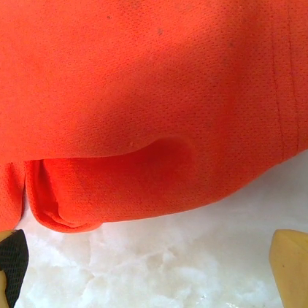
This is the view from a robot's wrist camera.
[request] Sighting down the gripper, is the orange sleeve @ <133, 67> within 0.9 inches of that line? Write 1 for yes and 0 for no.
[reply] 0
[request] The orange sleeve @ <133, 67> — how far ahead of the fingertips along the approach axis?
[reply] Close to 4 centimetres.
